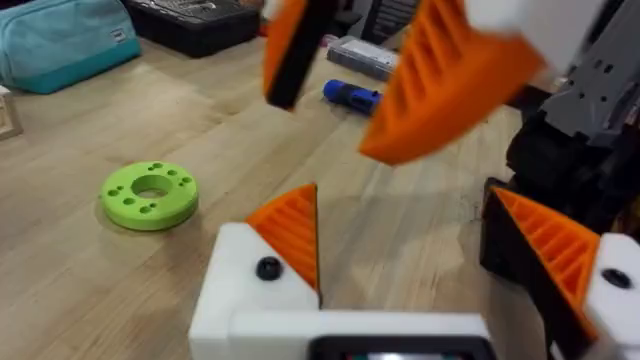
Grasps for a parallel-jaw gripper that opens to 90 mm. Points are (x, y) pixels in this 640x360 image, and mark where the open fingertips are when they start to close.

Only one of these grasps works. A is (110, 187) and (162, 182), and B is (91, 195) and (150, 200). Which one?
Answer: B

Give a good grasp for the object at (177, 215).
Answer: [[101, 242], [160, 194]]

